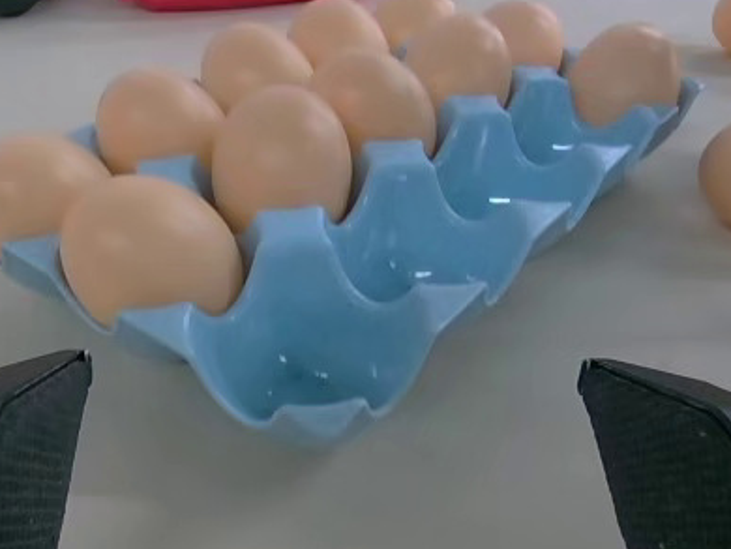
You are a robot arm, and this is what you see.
Query: Is the spot at pixel x=23, y=409 more than 0.036 m from where the picture was taken?
Result: Yes
Query: By what amount is the spot at pixel x=216, y=77 deeper than the spot at pixel x=345, y=420? Tell me briefly.
Result: 0.112 m more distance.
Query: Camera-to-spot at pixel x=100, y=124 range? Tell me briefly.
Result: It's roughly 0.213 m from the lens.
Query: Checking: how far is the spot at pixel x=345, y=420 from the spot at pixel x=100, y=124? Tell me briefly.
Result: Around 0.128 m, point to point.
Query: The spot at pixel x=373, y=195 vs the spot at pixel x=668, y=68: is the first one farther from the camera?
Result: No
Query: What is the distance between the camera and the spot at pixel x=375, y=94? Tell me briefly.
Result: 0.221 m.
Query: In three-dimensional space, how far apart are the spot at pixel x=216, y=77 and the spot at pixel x=375, y=94? Tell me briefly.
Result: They're about 0.060 m apart.
